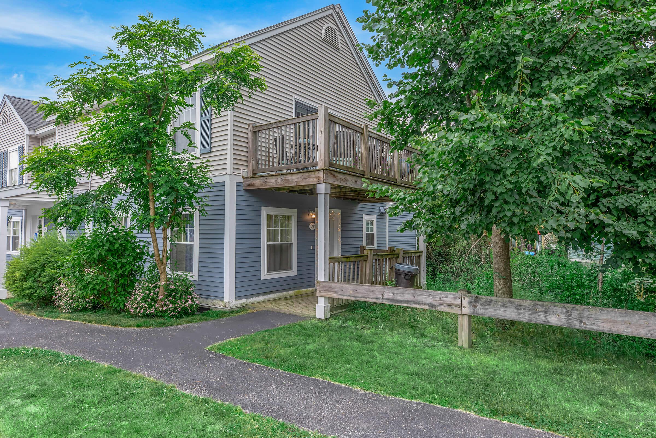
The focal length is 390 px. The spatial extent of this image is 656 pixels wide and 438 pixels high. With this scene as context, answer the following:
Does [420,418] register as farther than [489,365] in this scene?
No

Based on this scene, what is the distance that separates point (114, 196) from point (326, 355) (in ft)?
18.9

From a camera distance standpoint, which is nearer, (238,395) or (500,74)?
(238,395)

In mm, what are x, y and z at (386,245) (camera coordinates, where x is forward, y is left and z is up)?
(13734, -2075, -938)

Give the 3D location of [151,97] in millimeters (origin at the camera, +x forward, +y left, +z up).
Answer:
(7379, 3365, 2310)

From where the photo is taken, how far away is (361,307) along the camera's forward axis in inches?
313

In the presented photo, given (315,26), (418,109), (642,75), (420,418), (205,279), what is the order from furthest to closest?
1. (315,26)
2. (205,279)
3. (418,109)
4. (642,75)
5. (420,418)

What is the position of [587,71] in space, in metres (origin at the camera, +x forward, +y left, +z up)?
(4.19, -2.82, 1.60)

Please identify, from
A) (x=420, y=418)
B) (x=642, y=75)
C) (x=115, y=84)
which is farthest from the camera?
(x=115, y=84)

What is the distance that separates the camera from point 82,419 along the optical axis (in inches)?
131

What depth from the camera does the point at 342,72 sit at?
1224 cm

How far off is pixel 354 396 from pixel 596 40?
4450mm

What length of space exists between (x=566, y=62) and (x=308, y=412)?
4.49 meters

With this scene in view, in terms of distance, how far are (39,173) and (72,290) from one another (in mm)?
2481

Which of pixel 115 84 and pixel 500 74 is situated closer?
pixel 500 74

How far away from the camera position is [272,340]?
19.1 feet

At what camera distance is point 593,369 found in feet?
14.7

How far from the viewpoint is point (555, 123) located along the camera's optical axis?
3.80 metres

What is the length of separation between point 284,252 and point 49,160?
5.22 metres

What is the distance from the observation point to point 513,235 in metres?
4.40

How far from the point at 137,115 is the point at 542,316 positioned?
7.43 m

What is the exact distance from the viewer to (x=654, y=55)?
376cm

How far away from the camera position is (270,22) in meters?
64.4
